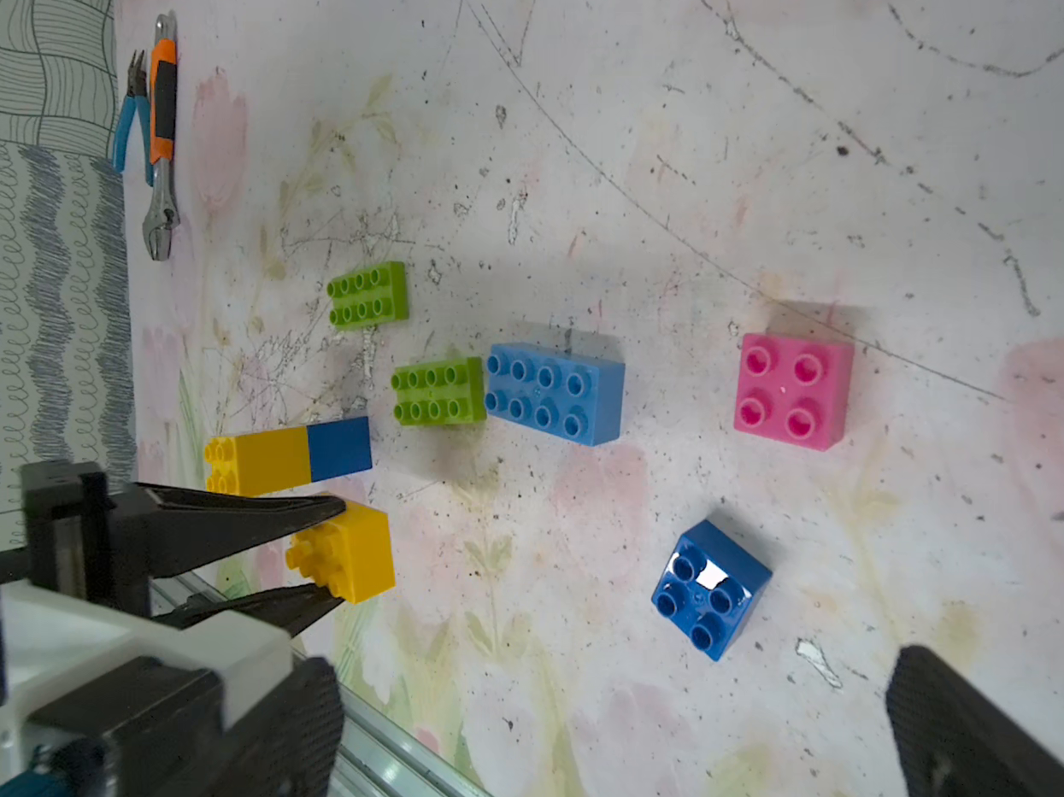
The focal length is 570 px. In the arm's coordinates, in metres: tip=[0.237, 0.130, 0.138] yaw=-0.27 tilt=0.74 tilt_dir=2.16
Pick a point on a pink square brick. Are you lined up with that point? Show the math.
Pink square brick: pixel (795, 375)
Going straight down, the gripper lands at: (823, 513)
Offset right in the picture ≈ -0.002 m
Offset up in the picture ≈ 0.045 m
Picture right, in the arm's axes = (cos(yaw), sin(yaw)) = (cos(-0.27), sin(-0.27)) = (0.964, -0.267)
Picture up, in the arm's axes = (-sin(yaw), cos(yaw)) = (0.267, 0.964)
Move = offset right × picture right + offset up × picture up = -0.002 × (0.964, -0.267) + 0.045 × (0.267, 0.964) = (0.010, 0.044) m
New position = tip + move = (0.237, 0.130) + (0.010, 0.044) = (0.247, 0.174) m
Distance to move = √(0.010² + 0.044²) = 0.045 m
Lined up (within 0.02 m)? 0.045 ≥ 0.02, so no
